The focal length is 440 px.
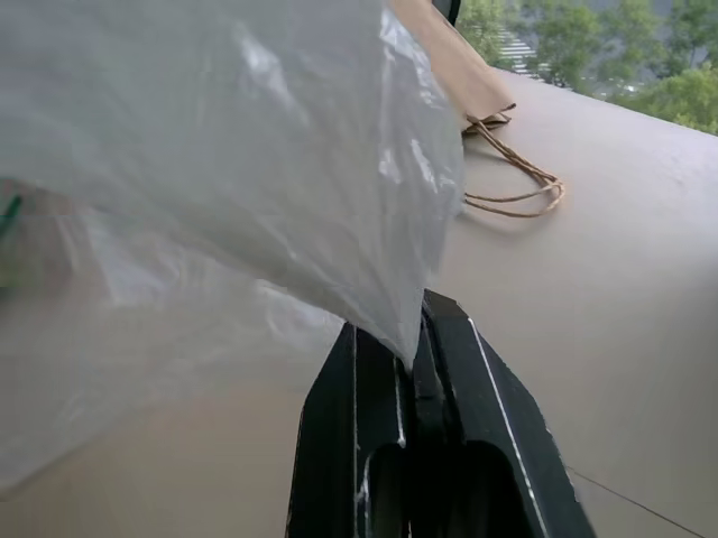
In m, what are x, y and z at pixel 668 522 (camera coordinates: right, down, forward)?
(0.120, 0.097, 0.170)

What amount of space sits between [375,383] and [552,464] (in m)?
0.03

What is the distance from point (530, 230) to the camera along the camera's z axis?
0.29 metres

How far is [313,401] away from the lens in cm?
6.3

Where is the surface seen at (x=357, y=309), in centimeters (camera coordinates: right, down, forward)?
(0.0, 0.6, 7.0)

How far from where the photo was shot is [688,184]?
34.1cm

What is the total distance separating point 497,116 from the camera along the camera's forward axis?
349mm

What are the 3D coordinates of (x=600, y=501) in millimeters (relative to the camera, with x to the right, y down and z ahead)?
(97, 91, 173)

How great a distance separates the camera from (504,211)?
30.1cm

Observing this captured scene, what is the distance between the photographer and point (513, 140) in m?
0.36

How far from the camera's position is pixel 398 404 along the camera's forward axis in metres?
0.06

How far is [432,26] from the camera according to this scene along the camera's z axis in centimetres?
36.7

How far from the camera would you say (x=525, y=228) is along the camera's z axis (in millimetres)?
291

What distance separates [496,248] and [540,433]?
0.754ft
